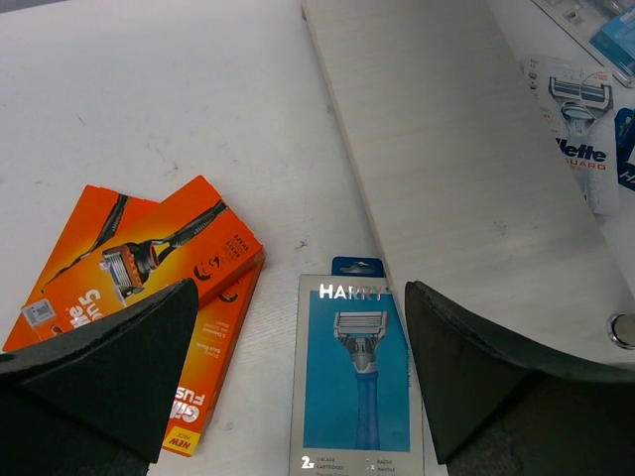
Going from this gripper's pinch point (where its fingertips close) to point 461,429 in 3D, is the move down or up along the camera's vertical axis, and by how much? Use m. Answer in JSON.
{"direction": "down", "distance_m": 0.028}

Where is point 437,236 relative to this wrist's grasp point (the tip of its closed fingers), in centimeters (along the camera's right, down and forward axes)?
(11.2, -2.2, 19.5)

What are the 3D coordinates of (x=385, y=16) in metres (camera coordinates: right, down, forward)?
(0.076, -0.245, 0.419)

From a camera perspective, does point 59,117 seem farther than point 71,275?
Yes

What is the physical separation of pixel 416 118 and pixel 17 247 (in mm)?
431

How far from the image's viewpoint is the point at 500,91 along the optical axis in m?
0.393

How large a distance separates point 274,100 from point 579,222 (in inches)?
13.55

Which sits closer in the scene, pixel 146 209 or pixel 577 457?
pixel 577 457

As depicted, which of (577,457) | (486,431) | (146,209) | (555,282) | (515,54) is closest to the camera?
(577,457)

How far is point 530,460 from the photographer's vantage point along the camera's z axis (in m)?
0.067

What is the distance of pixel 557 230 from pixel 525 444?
33.7cm

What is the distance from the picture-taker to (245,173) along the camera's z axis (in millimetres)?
433

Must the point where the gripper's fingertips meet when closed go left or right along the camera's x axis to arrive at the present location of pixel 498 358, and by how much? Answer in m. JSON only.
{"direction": "right", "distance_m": 0.041}

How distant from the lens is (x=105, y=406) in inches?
3.32

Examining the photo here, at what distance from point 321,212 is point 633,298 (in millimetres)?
291

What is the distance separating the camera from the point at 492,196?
1.168 ft

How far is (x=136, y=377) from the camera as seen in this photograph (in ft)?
0.322

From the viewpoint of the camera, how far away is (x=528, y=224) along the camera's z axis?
0.348 meters

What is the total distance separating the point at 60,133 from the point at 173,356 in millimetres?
438

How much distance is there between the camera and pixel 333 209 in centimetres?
42.2

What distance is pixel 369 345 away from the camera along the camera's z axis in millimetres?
348

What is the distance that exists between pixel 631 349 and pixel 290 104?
40.8 centimetres

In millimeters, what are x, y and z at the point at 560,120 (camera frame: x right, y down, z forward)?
(277, -138, 436)

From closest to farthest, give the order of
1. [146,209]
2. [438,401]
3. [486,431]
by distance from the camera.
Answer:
[486,431], [438,401], [146,209]

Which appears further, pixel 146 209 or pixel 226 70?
pixel 226 70

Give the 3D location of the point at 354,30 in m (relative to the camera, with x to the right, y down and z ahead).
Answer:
(0.042, -0.226, 0.413)

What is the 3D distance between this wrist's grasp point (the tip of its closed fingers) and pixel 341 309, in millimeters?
214
